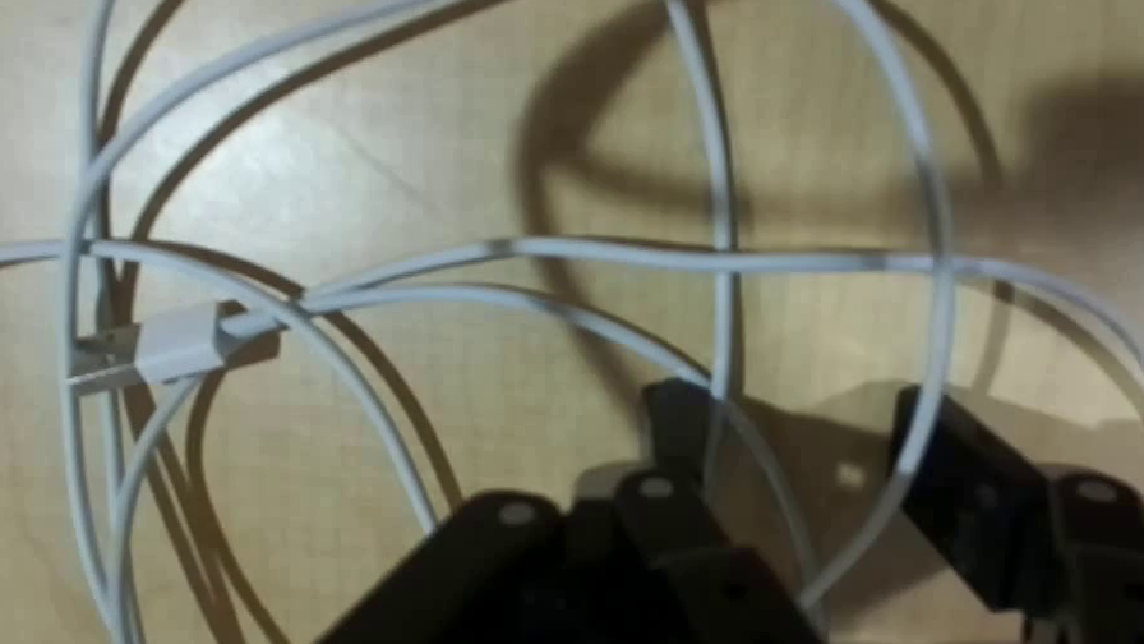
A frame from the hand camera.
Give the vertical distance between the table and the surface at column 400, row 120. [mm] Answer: About 0 millimetres.
